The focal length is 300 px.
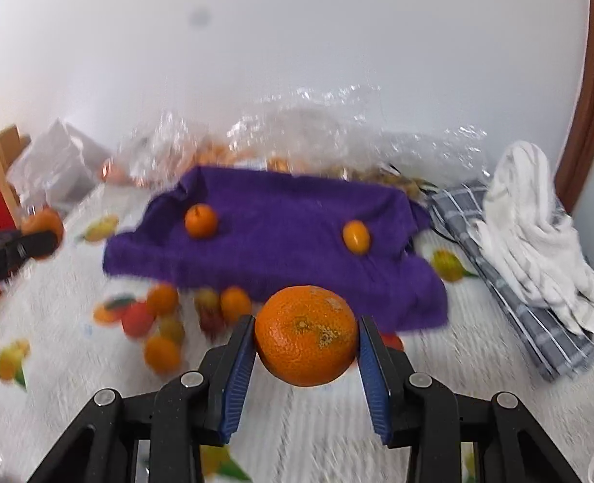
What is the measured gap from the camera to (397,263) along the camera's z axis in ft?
1.086

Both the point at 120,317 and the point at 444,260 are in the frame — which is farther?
the point at 444,260

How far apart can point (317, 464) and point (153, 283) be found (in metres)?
0.253

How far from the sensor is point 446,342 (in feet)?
0.848

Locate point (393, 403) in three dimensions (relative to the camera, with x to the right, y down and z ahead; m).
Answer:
(0.025, 0.043, 0.068)

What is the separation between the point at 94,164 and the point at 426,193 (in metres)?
0.731

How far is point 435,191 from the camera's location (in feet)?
1.505

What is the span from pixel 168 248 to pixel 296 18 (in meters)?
0.414

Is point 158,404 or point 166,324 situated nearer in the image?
point 158,404

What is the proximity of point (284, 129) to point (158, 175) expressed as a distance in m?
0.223

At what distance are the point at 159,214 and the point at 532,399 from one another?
48.9 cm

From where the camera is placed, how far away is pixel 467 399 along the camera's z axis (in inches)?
2.70

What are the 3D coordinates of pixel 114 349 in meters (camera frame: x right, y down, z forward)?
(-0.181, 0.105, 0.241)

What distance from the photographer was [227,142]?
1.524 ft

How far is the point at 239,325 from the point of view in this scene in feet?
0.353

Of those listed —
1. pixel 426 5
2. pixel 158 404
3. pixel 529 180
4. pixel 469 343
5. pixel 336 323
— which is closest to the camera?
pixel 158 404

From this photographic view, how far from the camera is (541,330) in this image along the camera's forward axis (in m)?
0.229

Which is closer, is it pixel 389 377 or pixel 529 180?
pixel 389 377

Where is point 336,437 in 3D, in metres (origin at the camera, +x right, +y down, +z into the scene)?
(0.029, 0.151, 0.194)

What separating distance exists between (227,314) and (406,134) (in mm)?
351

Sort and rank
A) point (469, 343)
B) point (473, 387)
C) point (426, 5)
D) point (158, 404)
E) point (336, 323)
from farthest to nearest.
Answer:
1. point (426, 5)
2. point (469, 343)
3. point (473, 387)
4. point (336, 323)
5. point (158, 404)

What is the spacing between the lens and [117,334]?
0.839ft

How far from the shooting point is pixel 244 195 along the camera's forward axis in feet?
1.458
